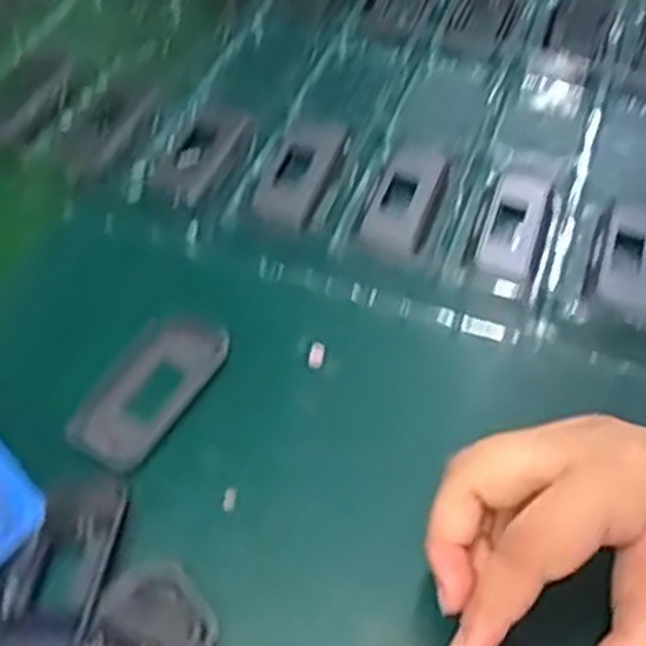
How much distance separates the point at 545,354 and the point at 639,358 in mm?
42

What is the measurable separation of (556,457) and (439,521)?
46 millimetres

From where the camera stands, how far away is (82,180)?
49.7 centimetres

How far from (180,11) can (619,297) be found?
1.119ft

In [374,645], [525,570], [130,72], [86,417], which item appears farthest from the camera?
[130,72]

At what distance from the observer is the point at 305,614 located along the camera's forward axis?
362 mm

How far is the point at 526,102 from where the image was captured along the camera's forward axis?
55.9cm

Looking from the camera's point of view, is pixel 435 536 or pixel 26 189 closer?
pixel 435 536

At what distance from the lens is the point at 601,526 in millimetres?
304

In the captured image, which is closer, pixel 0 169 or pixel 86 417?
pixel 86 417

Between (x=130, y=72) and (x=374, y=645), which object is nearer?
(x=374, y=645)

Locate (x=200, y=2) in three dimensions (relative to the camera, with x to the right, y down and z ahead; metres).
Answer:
(-0.080, -0.210, 0.592)

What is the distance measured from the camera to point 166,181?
0.488m

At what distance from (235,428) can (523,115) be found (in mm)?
279

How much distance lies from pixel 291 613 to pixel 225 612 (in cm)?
2.5

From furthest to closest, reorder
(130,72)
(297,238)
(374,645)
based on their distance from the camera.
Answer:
(130,72) → (297,238) → (374,645)

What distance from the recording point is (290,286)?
45.7cm

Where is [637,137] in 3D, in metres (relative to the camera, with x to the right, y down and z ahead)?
(0.185, -0.109, 0.530)

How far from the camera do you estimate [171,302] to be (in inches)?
17.78

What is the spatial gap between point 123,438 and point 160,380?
0.032m

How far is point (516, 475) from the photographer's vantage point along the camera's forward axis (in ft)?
1.060

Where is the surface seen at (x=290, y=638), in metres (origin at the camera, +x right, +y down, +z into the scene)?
(-0.011, 0.114, 0.355)

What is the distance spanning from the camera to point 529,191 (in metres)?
0.482
